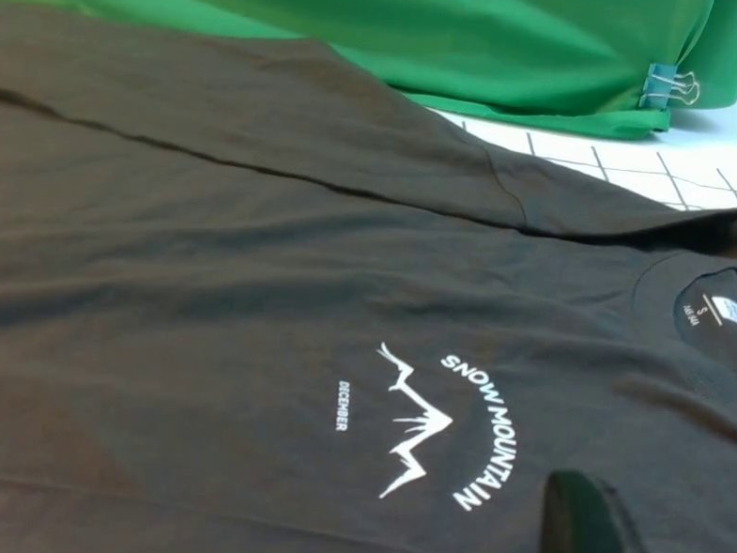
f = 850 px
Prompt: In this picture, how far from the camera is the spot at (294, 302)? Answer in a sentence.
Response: The estimated depth of the spot at (294, 302) from the camera is 40.4 centimetres.

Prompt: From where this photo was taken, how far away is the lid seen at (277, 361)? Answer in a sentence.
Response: The camera can't see the lid from here.

